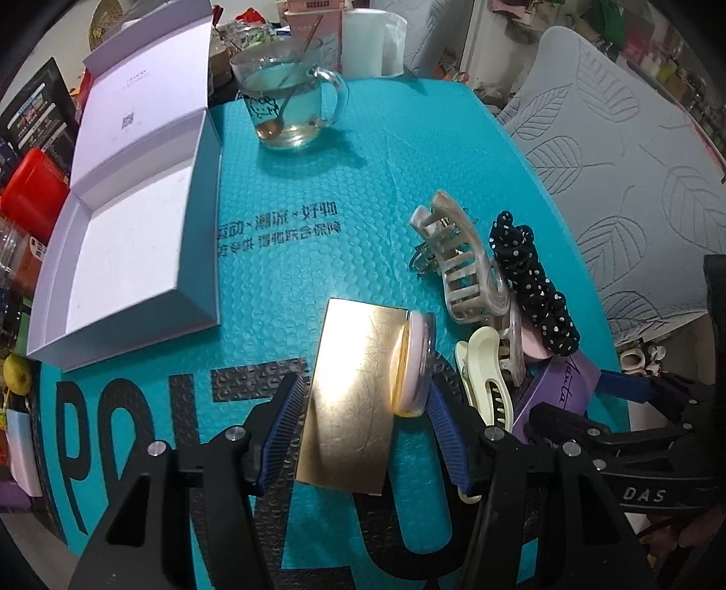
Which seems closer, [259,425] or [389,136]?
[259,425]

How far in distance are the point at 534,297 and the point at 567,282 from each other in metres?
0.098

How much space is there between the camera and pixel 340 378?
0.394 feet

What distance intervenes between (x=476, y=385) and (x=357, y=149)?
23.5cm

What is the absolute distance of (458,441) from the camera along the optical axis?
0.073 meters

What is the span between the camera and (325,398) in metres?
0.116

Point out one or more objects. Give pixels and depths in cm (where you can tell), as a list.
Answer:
- open white box (123, 253)
- glass mug (291, 108)
- gold card (352, 395): 11.6 cm
- round pink compact (415, 363): 10.8 cm
- teal bubble mat (318, 181): 22.8 cm

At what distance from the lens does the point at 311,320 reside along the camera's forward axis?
0.599 feet

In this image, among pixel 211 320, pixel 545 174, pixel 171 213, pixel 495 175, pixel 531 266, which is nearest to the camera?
pixel 531 266

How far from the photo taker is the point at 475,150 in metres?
0.248

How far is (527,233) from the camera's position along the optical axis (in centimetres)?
13.7

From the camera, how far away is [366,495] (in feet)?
0.469

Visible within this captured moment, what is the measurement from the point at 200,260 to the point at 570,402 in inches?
10.84

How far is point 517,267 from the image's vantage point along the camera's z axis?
13.7 cm

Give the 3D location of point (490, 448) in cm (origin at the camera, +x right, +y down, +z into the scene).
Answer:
(3.7, 4.1, 6.7)

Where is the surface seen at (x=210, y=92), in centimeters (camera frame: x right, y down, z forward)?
(-24.7, -35.1, 30.2)

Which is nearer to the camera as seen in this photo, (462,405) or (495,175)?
(462,405)

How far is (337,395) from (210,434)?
108 mm
